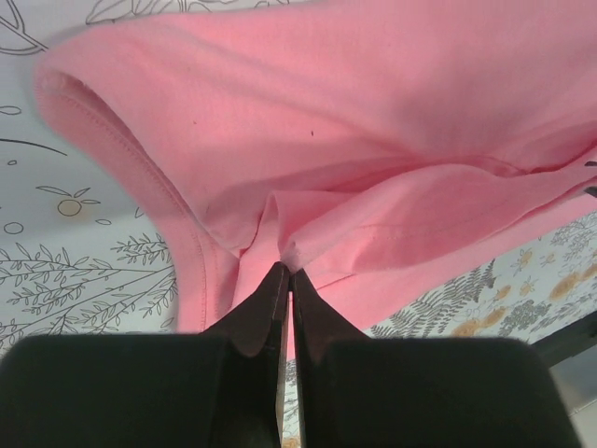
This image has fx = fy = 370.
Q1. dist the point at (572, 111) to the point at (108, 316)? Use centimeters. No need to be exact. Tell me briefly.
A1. About 30cm apart.

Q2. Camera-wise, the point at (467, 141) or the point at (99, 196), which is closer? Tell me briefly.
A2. The point at (99, 196), it seems.

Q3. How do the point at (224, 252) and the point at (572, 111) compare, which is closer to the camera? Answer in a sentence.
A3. The point at (224, 252) is nearer the lens.

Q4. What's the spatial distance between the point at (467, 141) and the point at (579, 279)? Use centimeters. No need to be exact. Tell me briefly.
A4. approx 33cm

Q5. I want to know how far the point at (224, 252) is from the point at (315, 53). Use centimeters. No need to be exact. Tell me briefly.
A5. Approximately 10cm.

